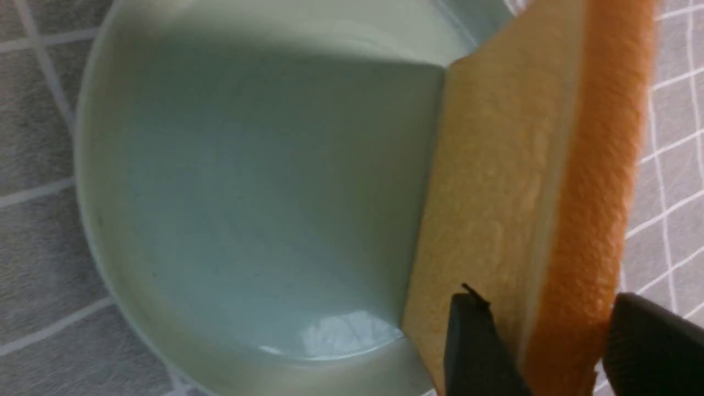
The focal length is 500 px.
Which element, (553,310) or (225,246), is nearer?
(553,310)

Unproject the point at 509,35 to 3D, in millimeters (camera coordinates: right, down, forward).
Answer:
(41, -46, 134)

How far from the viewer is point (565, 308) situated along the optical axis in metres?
0.099

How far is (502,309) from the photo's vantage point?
11.3cm

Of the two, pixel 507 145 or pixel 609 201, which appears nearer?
pixel 609 201

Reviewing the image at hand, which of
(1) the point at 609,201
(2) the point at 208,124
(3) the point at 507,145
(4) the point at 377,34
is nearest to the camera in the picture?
(1) the point at 609,201

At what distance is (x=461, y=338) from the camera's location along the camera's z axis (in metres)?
0.095

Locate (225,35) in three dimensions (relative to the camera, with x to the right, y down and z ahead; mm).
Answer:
(-39, -50, 148)

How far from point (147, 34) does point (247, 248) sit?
6.9 cm

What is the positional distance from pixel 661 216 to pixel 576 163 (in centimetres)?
23.9

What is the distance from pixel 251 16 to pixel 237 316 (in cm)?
9.4

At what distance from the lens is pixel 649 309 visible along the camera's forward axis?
0.105 m

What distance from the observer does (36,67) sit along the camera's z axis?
0.421 feet

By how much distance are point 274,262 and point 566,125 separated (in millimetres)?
102

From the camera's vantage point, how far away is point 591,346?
0.100m

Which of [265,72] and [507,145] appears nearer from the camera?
[507,145]

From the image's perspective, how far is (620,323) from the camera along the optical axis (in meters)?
0.107

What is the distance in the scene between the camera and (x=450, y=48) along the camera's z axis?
19.4cm

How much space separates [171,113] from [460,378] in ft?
0.358

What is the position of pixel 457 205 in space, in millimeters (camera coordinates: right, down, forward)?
(31, 1, 154)

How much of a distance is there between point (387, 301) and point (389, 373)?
28 mm

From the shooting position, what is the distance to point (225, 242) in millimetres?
158

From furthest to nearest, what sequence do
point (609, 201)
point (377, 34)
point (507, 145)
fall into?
point (377, 34) → point (507, 145) → point (609, 201)
